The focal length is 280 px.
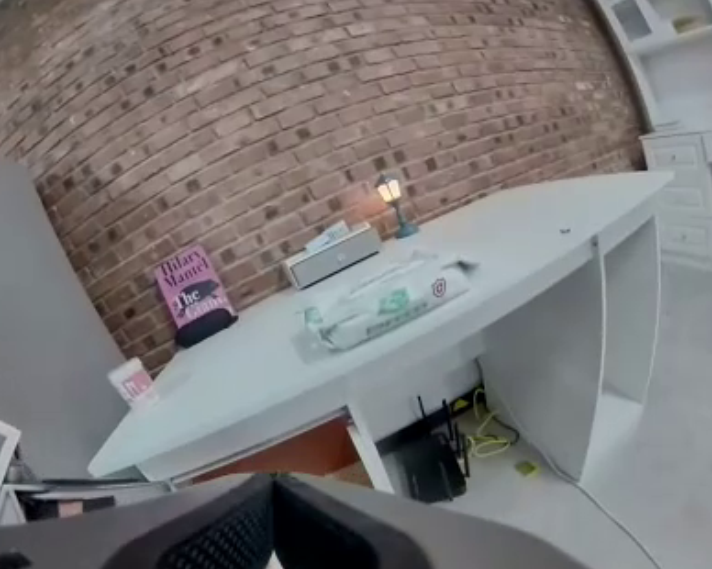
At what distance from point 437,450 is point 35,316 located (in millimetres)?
1218

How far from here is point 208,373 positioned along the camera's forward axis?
364 millimetres

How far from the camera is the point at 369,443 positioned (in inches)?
13.75

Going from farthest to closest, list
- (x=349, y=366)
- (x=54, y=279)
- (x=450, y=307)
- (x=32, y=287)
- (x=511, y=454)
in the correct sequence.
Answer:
(x=511, y=454), (x=54, y=279), (x=32, y=287), (x=450, y=307), (x=349, y=366)

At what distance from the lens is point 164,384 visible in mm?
391

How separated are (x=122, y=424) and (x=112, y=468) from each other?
116mm

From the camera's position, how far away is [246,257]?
77.9 centimetres

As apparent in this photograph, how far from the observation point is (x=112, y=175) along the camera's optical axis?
0.614m

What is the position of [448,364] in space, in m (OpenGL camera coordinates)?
(0.315, -0.253, -0.919)

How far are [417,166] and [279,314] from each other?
70.3 cm

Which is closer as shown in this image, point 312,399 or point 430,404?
point 312,399

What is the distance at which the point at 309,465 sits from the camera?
36.9cm

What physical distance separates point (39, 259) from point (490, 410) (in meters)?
1.512

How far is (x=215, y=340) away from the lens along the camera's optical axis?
21.82 inches

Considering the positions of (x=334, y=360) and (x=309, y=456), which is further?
(x=309, y=456)

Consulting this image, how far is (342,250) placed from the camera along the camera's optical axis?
2.292ft

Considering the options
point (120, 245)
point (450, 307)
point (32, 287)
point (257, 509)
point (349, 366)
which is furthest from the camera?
point (120, 245)

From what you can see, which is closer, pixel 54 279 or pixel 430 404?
pixel 54 279

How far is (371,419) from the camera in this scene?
2.934 ft

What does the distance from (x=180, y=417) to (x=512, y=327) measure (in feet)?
2.703

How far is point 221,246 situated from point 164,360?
410mm

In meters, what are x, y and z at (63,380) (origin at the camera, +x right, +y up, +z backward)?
(-0.580, -0.174, -0.335)

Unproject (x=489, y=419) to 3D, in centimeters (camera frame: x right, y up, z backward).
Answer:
(51.2, -46.5, -95.2)
